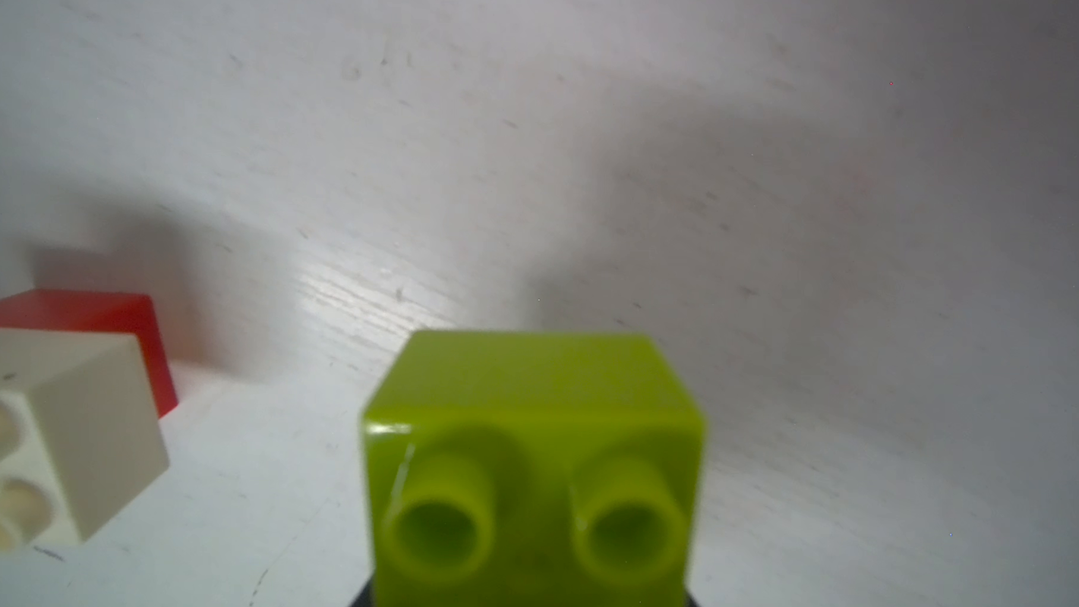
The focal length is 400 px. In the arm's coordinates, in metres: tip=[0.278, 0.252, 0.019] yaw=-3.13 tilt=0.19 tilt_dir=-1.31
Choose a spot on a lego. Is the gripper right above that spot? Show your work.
Lego: pixel (54, 440)
Where the gripper would land: (518, 450)
Offset right in the picture ≈ -0.082 m
Offset up in the picture ≈ 0.026 m
Picture right, in the arm's axes = (cos(yaw), sin(yaw)) = (cos(-3.13), sin(-3.13)) = (-1.000, -0.012)
Picture up, in the arm's axes = (-sin(yaw), cos(yaw)) = (0.012, -1.000)
Move = offset right × picture right + offset up × picture up = -0.082 × (-1.000, -0.012) + 0.026 × (0.012, -1.000) = (0.082, -0.025) m
Target = tip + move = (0.278, 0.252) + (0.082, -0.025) = (0.360, 0.227) m
Distance to move = √(0.082² + (-0.025)²) = 0.086 m
Lined up (within 0.02 m)? 0.086 ≥ 0.02, so no
